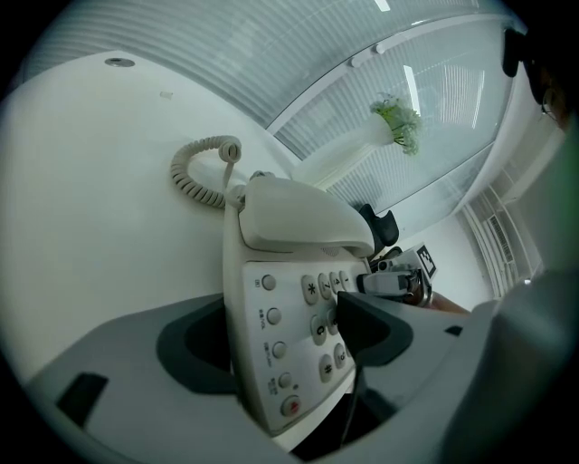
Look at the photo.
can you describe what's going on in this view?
a gripper with dark pads is positioned around a corded desk phone on a pale, smooth surface. a vase with green and white flowers stands further back, near some horizontal blinds. the view is tilted and has a fisheye look with dark corners.
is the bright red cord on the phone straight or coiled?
it's coiled, but it's white, not red
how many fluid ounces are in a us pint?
16 fluid ounces
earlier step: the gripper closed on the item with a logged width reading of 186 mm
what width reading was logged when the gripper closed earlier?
186 mm
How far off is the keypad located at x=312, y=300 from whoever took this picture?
10.6 centimeters
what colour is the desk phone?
white or off-white
